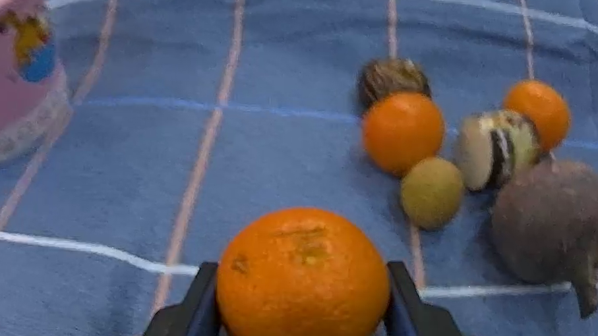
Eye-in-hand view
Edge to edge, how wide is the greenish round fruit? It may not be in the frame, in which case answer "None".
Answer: Around 0.027 meters across.
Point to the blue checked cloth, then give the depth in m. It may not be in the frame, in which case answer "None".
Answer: 214,50, 0.224 meters
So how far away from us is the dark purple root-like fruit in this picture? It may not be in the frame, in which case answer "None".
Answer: Looks like 0.115 meters.
